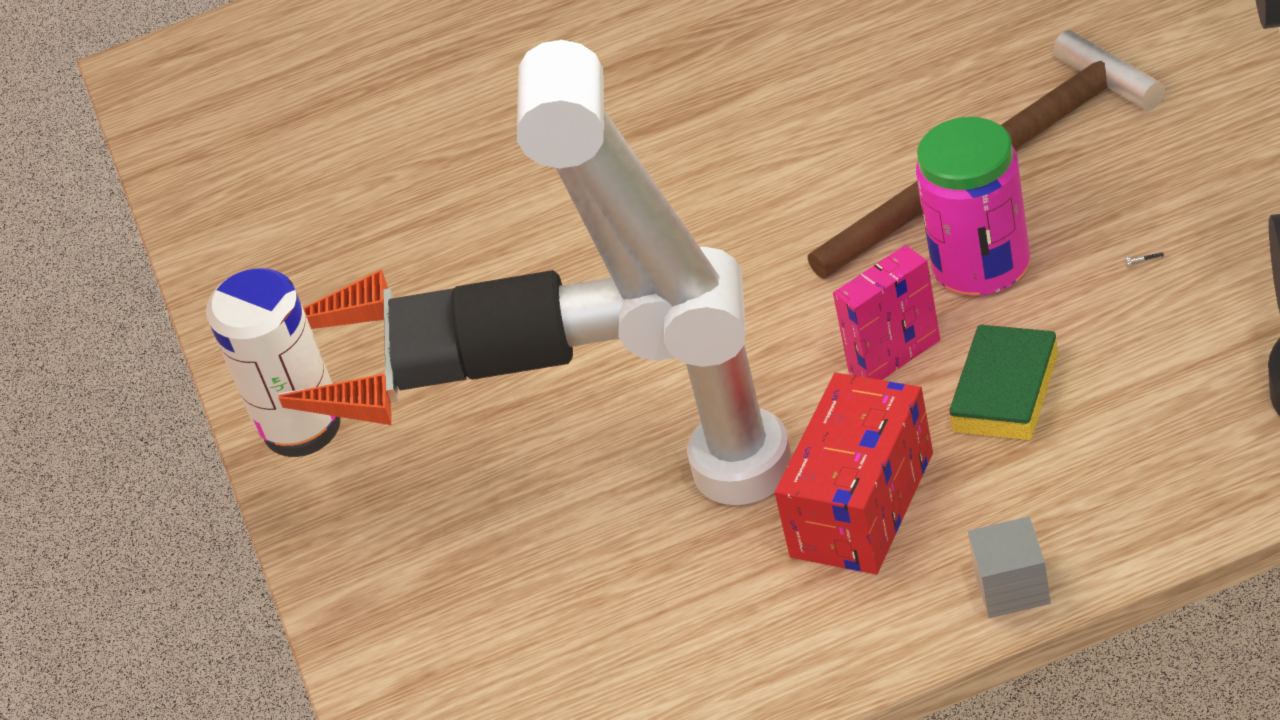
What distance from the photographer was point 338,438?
224.8 centimetres

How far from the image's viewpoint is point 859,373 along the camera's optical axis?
2.17 metres

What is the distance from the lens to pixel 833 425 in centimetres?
204.6

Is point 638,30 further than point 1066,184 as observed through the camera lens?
Yes

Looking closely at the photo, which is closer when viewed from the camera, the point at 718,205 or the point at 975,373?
the point at 975,373

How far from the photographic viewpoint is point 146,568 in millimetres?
3344

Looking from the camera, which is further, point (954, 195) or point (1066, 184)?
point (1066, 184)

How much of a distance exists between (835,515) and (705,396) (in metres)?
0.14

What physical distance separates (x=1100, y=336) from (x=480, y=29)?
29.17 inches

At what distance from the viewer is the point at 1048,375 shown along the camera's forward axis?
83.87 inches

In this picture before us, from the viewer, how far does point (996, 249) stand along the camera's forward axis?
2181 mm

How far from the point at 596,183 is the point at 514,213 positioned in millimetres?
515

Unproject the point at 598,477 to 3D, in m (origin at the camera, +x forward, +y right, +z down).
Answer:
(2.160, -0.033, 0.092)

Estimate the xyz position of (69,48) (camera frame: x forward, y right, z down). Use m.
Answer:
(4.158, -0.863, -0.471)

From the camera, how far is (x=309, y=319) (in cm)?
206.3

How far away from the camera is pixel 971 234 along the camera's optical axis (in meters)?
2.17

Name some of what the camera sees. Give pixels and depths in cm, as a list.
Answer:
- box (887, 315): 213.7 cm

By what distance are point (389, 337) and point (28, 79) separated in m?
2.26
